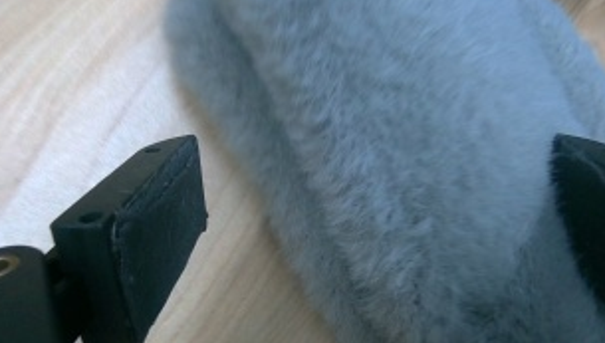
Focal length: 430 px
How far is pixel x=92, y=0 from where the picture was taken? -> Approximately 15.1 centimeters.
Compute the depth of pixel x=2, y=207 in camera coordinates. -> Approximately 12.4 centimeters.
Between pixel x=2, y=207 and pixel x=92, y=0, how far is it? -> Approximately 7.4 centimeters.
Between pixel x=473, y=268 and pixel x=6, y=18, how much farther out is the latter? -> Approximately 5.9 centimeters.
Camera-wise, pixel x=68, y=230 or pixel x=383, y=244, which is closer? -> Pixel x=68, y=230.
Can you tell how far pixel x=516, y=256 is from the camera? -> Approximately 8.4 centimeters.
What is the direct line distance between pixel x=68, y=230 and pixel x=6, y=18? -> Approximately 11.3 centimeters.
